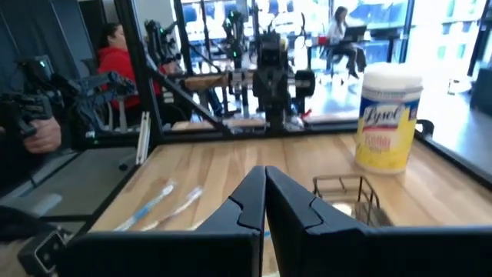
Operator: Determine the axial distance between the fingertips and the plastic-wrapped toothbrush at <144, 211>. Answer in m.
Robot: Along the tool axis, the plastic-wrapped toothbrush at <144, 211> sits beyond the tool tip by 0.296 metres.
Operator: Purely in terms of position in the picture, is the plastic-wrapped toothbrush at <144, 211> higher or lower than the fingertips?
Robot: The plastic-wrapped toothbrush at <144, 211> is lower in the picture.
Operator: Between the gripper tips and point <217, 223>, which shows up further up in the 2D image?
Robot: In the 2D image, the gripper tips appear further up.
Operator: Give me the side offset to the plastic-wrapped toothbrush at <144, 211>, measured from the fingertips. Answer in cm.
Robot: The left-right offset of the plastic-wrapped toothbrush at <144, 211> with respect to the end effector is 20.2 centimetres left.
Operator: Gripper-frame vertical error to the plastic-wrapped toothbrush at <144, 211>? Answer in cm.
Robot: The gripper's vertical error to the plastic-wrapped toothbrush at <144, 211>, expressed in its own frame, is 24.5 centimetres down.
